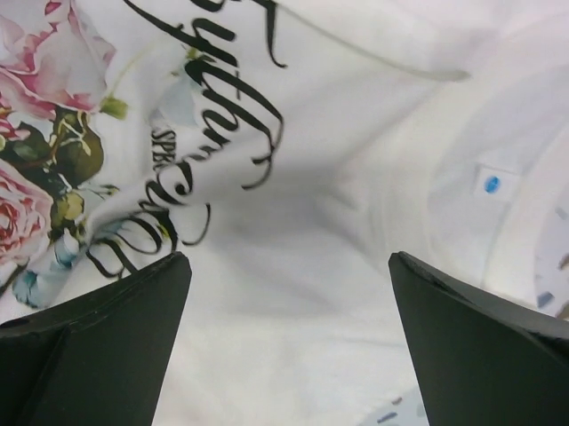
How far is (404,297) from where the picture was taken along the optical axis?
13.4 centimetres

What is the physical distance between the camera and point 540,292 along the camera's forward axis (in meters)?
0.22

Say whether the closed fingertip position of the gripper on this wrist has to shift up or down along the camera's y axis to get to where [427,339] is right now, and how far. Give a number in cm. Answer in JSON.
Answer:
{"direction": "down", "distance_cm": 2.1}

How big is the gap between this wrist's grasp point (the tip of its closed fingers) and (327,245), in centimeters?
4.5

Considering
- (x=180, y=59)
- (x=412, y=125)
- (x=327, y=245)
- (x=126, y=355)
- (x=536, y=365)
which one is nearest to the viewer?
(x=536, y=365)

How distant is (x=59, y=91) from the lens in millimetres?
144

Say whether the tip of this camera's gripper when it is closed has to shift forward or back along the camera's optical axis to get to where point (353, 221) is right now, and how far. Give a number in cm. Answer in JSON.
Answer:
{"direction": "forward", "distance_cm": 3.5}

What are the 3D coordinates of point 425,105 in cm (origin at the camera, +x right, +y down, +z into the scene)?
(6.2, -5.2, 16.1)

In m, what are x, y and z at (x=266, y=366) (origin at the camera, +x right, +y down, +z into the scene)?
(-0.016, 0.096, 0.225)

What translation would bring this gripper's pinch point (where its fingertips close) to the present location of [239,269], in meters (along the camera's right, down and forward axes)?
(-0.027, 0.010, 0.041)

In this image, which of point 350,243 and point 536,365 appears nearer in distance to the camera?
point 536,365

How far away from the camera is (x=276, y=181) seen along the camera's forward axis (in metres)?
0.17

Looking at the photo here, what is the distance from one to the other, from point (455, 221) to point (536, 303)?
3.70 inches

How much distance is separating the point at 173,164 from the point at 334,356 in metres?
0.16

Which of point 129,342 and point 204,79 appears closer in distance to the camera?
point 129,342

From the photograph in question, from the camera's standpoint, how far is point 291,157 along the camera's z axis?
0.17m

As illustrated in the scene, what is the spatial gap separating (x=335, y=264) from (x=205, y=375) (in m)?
0.11

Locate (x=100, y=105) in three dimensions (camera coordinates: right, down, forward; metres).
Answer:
(-0.081, -0.048, 0.148)

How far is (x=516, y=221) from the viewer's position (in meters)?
0.19

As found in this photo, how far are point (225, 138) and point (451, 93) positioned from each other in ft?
0.35

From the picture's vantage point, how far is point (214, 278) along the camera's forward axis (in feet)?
0.63

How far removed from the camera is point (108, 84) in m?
0.14

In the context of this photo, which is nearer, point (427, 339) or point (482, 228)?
point (427, 339)

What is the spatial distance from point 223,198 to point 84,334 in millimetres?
103

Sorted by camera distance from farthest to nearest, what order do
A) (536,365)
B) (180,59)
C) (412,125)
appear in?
1. (412,125)
2. (180,59)
3. (536,365)

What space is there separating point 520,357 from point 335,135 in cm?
12.0

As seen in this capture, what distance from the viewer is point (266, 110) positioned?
155mm
